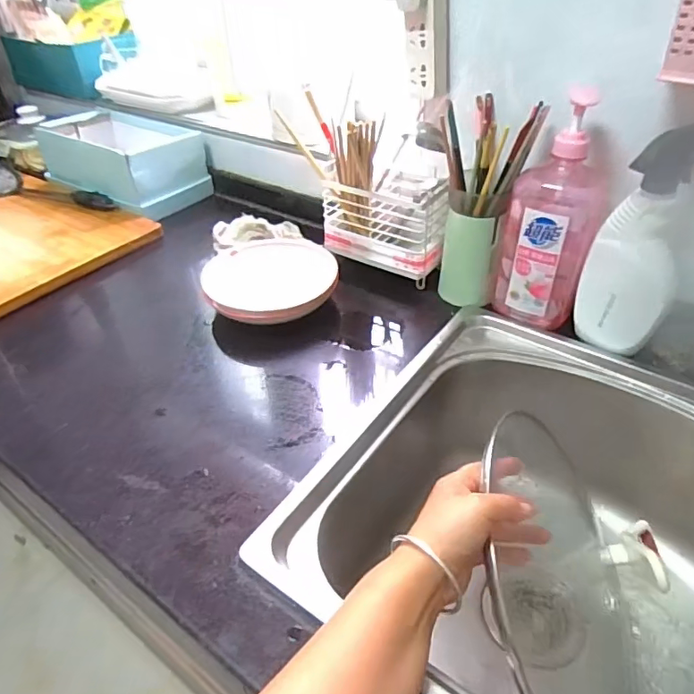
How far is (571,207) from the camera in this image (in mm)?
543

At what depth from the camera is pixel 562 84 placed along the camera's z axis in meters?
0.556

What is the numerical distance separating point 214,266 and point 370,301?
21.1 centimetres

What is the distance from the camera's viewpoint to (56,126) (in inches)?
36.62

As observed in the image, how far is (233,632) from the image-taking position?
38.9cm

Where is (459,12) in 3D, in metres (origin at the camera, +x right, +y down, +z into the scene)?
(0.121, -0.362, 0.565)

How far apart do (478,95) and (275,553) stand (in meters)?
0.533

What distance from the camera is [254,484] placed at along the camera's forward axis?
0.486 m

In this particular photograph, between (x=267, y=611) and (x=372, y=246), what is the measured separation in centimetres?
45.6

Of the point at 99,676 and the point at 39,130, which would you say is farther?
the point at 99,676

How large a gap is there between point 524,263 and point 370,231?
8.21 inches

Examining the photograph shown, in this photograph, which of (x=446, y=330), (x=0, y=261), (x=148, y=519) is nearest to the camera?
(x=148, y=519)

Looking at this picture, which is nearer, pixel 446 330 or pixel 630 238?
pixel 630 238

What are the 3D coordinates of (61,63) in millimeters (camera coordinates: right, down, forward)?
(-625, -619, 1144)

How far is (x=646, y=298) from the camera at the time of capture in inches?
21.48

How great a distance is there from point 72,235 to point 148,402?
393mm

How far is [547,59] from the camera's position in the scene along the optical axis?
55.1 centimetres

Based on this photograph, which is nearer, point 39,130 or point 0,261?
point 0,261

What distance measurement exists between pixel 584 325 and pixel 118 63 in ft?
2.940

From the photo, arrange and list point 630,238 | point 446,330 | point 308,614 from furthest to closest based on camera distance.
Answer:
point 446,330 → point 630,238 → point 308,614

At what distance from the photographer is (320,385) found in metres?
0.590

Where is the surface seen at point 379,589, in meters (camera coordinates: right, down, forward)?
(0.022, 0.160, 0.346)

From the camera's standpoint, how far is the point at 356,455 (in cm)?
51.2
